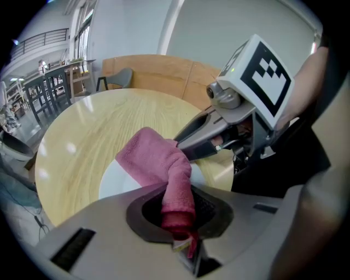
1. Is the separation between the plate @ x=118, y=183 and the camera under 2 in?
No.
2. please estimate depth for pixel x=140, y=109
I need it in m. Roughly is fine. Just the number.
0.25
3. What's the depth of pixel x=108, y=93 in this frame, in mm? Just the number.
296
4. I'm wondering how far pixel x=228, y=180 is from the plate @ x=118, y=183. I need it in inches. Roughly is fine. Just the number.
8
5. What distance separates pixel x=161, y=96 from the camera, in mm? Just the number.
396
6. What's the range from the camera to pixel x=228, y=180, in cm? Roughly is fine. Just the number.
14
